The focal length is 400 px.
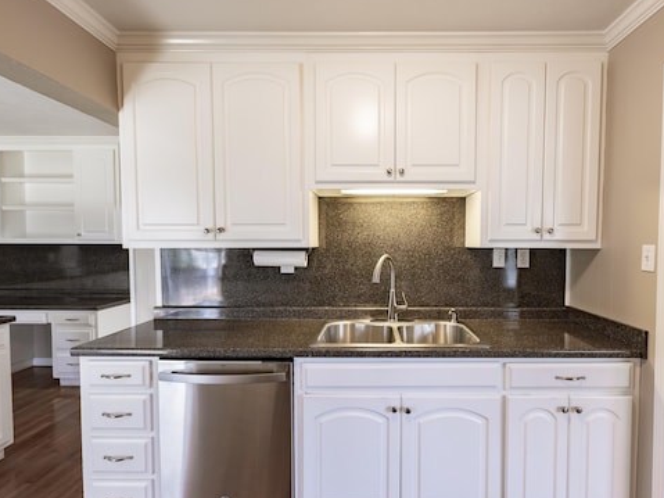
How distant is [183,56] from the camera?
219cm

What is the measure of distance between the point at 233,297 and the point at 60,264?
2962mm

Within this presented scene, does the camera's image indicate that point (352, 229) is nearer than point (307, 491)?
No

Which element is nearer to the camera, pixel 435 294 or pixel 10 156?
pixel 435 294

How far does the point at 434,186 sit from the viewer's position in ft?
6.77

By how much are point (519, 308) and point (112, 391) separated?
2175 mm

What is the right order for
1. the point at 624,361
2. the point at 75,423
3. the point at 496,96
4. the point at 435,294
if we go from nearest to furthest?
1. the point at 624,361
2. the point at 496,96
3. the point at 435,294
4. the point at 75,423

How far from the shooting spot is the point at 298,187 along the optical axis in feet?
7.00

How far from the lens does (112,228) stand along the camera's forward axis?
4.19m

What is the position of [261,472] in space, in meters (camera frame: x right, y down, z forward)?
(-0.31, 1.01, 1.85)

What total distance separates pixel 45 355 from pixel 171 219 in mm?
3600

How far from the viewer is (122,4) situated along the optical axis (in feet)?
6.39

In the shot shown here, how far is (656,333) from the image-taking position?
1.57m

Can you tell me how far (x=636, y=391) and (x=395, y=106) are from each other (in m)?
1.76

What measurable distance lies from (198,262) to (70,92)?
106 centimetres

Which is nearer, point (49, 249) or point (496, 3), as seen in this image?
point (496, 3)

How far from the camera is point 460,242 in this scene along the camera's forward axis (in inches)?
94.2

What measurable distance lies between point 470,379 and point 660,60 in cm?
158

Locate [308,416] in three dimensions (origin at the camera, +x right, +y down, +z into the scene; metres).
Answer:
(-0.10, 0.76, 1.83)

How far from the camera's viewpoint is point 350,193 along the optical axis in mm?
2265

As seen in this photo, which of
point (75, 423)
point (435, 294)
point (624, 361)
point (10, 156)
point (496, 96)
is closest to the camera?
point (624, 361)

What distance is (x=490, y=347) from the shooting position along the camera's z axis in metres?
1.74

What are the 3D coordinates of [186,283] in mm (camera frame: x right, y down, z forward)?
(-885, 215, 2581)
